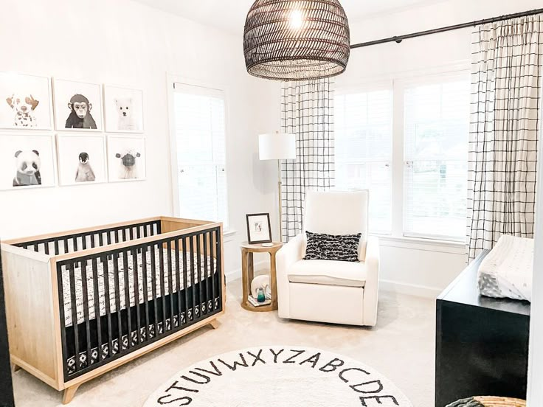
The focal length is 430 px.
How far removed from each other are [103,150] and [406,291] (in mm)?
2973

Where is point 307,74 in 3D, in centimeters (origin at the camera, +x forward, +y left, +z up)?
(240, -20, 72)

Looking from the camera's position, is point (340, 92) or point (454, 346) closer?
point (454, 346)

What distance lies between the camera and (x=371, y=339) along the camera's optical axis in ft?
10.0

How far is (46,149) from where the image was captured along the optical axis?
300 centimetres

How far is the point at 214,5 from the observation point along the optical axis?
144 inches

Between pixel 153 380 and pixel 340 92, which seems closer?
pixel 153 380

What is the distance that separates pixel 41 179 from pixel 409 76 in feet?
10.3

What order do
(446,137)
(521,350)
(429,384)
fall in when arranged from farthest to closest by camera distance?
(446,137)
(429,384)
(521,350)

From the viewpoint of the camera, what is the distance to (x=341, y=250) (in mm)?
3562

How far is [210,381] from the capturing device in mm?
2502

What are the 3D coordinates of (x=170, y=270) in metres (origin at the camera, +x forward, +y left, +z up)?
(2.89, 0.68, -0.45)

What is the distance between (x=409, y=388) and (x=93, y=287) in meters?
1.87

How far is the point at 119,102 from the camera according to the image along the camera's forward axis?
3.46 m

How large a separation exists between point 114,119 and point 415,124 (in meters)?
2.60

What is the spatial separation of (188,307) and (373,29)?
301 centimetres

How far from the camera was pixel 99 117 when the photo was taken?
3318 millimetres

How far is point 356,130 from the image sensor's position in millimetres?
4242

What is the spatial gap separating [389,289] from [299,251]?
108cm

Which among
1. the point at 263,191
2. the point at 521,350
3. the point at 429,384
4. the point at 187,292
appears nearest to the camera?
the point at 521,350

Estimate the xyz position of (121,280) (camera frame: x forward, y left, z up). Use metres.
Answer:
(2.79, 0.98, -0.50)

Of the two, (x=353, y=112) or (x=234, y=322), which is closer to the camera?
(x=234, y=322)

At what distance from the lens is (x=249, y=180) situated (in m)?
4.77
